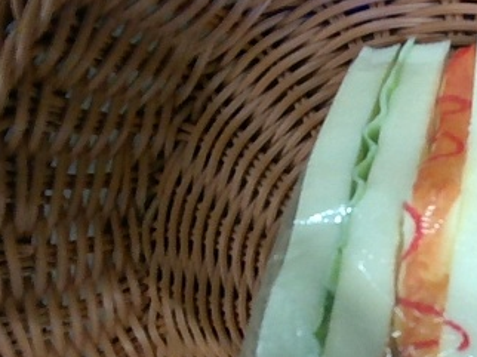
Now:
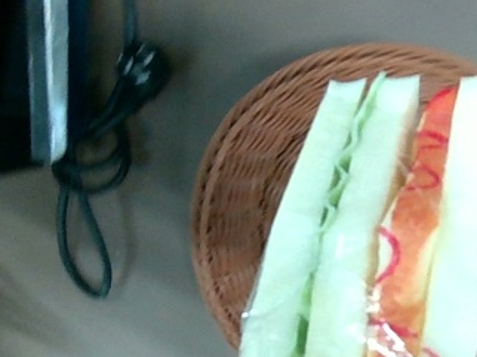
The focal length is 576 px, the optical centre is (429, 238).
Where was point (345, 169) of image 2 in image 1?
moved
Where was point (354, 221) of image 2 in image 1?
moved
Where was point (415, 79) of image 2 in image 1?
moved
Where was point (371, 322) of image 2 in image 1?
moved
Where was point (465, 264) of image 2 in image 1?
moved
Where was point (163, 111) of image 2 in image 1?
out of view
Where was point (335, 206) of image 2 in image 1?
moved
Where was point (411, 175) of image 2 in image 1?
moved
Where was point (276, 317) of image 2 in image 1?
moved
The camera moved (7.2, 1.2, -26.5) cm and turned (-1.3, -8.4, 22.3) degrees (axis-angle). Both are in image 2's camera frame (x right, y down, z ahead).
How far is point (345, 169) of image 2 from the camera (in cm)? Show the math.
In image 1: it moved, so can't triangulate
Depth by eye ≈ 15.1 cm
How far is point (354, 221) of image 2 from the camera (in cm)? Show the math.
In image 1: it moved, so can't triangulate
Depth by eye ≈ 13.7 cm
